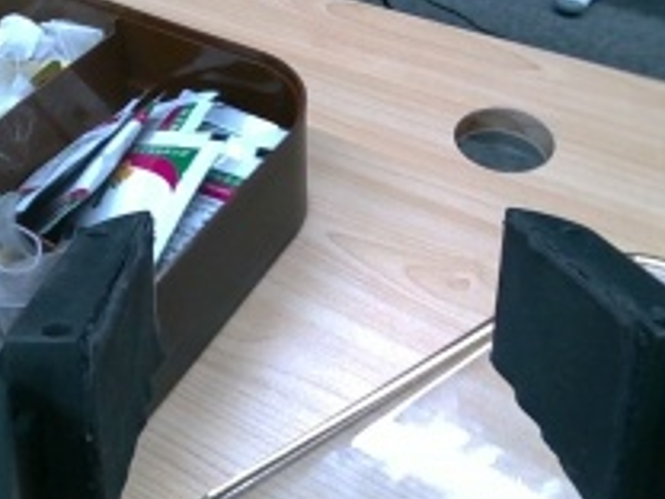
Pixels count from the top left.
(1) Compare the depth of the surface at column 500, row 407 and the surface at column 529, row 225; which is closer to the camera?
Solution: The surface at column 529, row 225 is in front.
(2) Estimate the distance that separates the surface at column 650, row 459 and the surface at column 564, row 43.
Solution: It comes to 61.2 inches.
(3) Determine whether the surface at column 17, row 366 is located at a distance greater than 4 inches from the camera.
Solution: No
